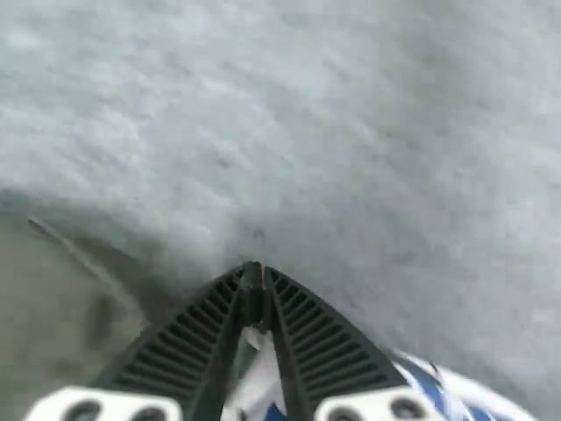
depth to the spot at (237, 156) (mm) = 123
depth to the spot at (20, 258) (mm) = 112
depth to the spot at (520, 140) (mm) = 148
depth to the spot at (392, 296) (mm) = 142
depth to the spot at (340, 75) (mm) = 129
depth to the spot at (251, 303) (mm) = 117
